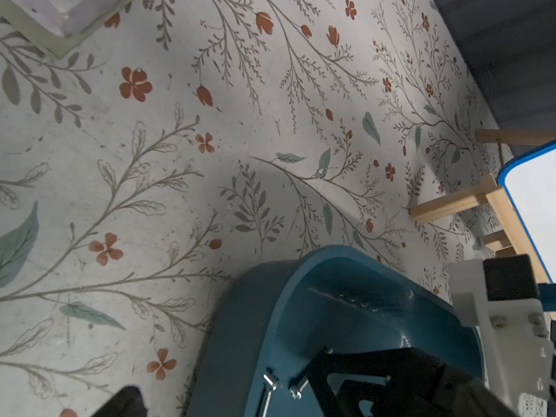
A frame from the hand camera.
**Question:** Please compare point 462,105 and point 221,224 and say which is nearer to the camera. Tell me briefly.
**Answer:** Point 221,224, it seems.

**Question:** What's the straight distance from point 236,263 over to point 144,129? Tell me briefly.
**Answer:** Around 3.4 in.

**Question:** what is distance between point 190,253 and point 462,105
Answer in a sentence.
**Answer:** It's about 16.2 in.

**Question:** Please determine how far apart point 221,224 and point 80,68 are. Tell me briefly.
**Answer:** Somewhere around 3.9 in.

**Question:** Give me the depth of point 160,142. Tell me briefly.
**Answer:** Close to 7.4 in.

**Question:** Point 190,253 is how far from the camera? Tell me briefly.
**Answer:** Depth: 7.7 in.

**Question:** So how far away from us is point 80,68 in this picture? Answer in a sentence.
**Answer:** The camera is 6.5 in from point 80,68.

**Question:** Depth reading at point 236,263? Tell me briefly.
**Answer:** Roughly 8.4 in.

